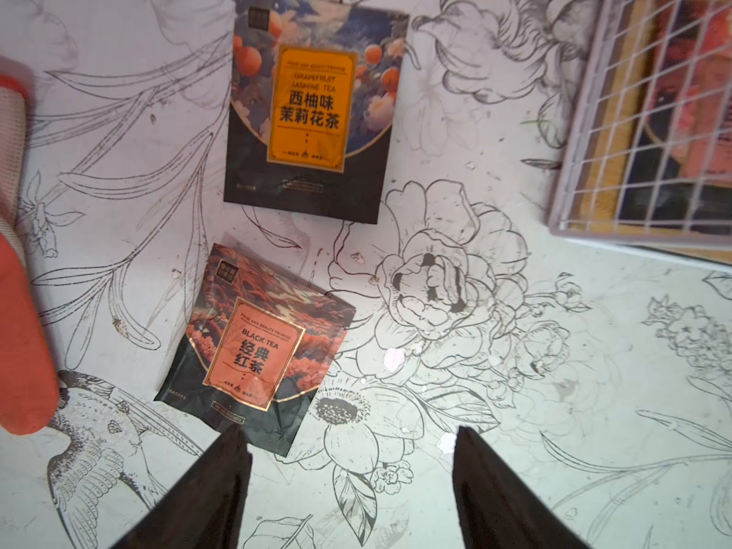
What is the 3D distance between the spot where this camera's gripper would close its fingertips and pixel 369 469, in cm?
10.1

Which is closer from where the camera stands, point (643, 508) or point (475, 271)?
point (475, 271)

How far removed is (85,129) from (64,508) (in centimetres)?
19.8

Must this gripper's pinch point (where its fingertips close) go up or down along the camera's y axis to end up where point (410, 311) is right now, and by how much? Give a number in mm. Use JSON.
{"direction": "up", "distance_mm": 30}

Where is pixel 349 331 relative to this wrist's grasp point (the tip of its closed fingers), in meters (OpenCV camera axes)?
(-0.005, -0.020, 0.070)

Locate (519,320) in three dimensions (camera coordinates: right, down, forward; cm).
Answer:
(8.3, 2.3, 17.1)

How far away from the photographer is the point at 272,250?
0.513ft

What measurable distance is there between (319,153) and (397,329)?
9.3cm

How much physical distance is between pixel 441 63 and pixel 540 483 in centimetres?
22.3

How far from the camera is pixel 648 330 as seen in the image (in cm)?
17.6

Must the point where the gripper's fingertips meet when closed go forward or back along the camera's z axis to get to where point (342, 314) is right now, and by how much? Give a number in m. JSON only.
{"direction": "forward", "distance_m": 0.066}

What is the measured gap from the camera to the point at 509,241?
16.3cm

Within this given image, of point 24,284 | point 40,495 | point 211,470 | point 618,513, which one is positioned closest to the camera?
point 211,470

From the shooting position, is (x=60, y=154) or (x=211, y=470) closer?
(x=211, y=470)

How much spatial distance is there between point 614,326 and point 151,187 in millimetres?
252

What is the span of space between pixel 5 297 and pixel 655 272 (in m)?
0.33

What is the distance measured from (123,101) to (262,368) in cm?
13.9

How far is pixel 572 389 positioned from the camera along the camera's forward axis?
17.9 centimetres

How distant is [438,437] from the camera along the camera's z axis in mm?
179

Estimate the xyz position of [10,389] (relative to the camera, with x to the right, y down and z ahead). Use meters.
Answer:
(-0.177, 0.054, 0.145)

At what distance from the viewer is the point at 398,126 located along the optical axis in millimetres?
151

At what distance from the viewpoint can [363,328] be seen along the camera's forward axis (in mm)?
166

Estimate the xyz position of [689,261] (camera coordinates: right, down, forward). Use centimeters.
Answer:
(16.8, -0.6, 16.8)

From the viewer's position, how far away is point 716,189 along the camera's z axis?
3.90 inches

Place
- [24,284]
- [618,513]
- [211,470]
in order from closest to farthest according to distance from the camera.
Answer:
[211,470] → [24,284] → [618,513]

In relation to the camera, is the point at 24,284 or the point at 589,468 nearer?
the point at 24,284

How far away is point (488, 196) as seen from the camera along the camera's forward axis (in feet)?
0.52
